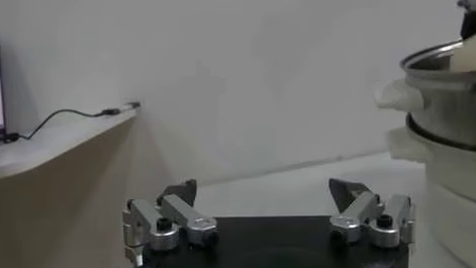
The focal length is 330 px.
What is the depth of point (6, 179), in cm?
83.5
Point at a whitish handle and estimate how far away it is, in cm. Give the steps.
Location: (397, 96)
Edges: (374, 95), (421, 95)
Size in pixels = 421 - 374 = 47 px
Real size ≈ 5.1 cm
Depth = focal length * real size / size in pixels = 330 * 5.1 / 47 = 35.8 cm
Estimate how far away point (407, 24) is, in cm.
64.4
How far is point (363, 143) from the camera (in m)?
0.705
